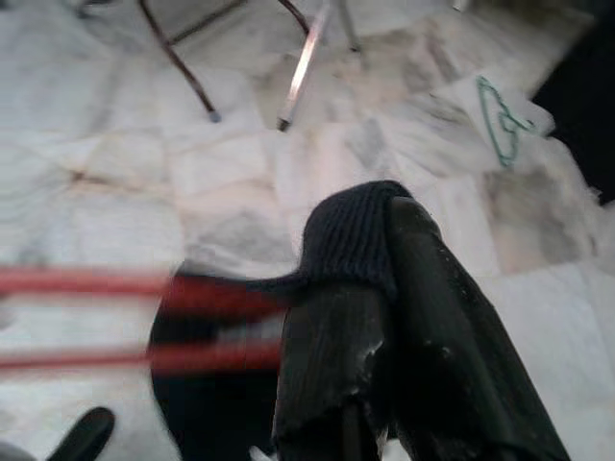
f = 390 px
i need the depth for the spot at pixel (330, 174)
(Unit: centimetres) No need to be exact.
Looks like 94 cm.
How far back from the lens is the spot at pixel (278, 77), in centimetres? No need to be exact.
Its depth is about 107 cm.
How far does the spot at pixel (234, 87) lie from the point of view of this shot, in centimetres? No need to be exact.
I'd estimate 103 cm.
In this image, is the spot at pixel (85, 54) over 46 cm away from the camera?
yes
